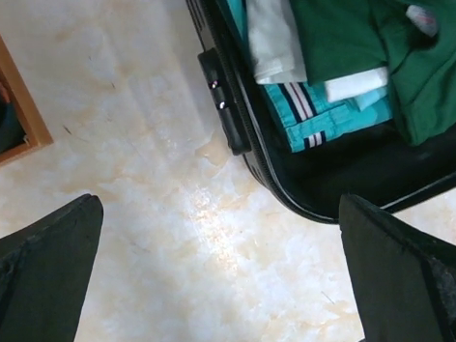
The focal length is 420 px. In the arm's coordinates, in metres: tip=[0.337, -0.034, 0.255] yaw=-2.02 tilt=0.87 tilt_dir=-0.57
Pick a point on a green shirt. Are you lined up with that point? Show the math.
Green shirt: at (431, 4)
Where the gripper would land if lowered vertically: (181, 166)
Offset right in the picture ≈ 0.158 m
Offset up in the picture ≈ 0.114 m
Picture right, in the arm's axes = (cos(yaw), sin(yaw)) = (cos(-2.02), sin(-2.02)) = (-0.434, -0.901)
Picture up, in the arm's axes = (-sin(yaw), cos(yaw)) = (0.901, -0.434)
Move = offset right × picture right + offset up × picture up = 0.158 × (-0.434, -0.901) + 0.114 × (0.901, -0.434) = (0.034, -0.192) m
Goal = tip + move = (0.337, -0.034) + (0.034, -0.192) = (0.371, -0.226) m
Distance to move = √(0.034² + (-0.192)²) = 0.195 m
Lined up (within 0.02 m)? 0.195 ≥ 0.02, so no
